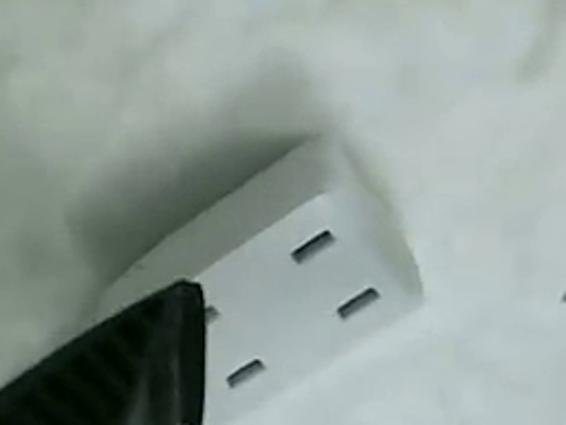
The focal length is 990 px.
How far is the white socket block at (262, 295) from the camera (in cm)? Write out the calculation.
Physical size: about 3.2 cm
Endpoints: (201, 211), (315, 368)
Size in the image = sqrt((315 - 201)^2 + (368 - 211)^2) = 194 px
Distance = focal length * physical size / size in the image = 990 * 3.2 / 194 = 16.3 cm
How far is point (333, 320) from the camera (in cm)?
15.9
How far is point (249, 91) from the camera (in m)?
0.162
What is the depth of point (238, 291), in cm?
15.6
